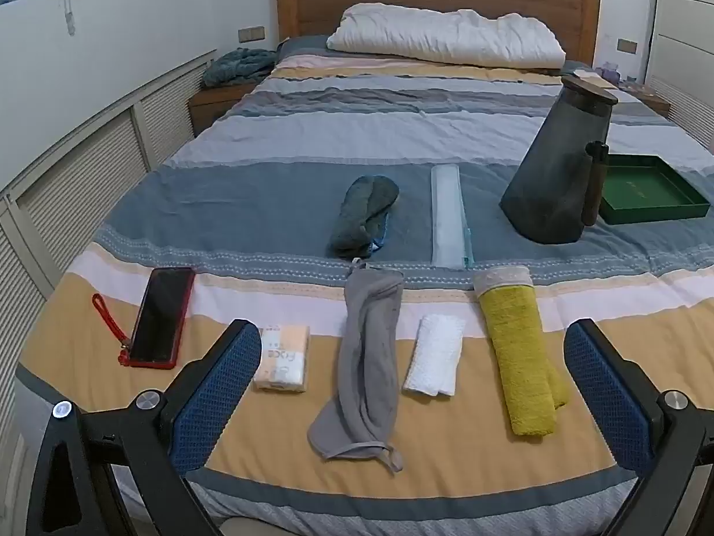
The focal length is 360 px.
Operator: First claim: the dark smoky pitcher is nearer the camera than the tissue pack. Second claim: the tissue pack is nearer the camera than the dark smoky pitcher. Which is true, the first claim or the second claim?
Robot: The second claim
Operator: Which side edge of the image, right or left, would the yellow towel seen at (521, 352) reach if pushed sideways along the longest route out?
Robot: Left
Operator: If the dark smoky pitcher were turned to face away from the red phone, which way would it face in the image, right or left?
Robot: Right
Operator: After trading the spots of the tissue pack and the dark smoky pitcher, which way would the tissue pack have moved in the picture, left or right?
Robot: Right
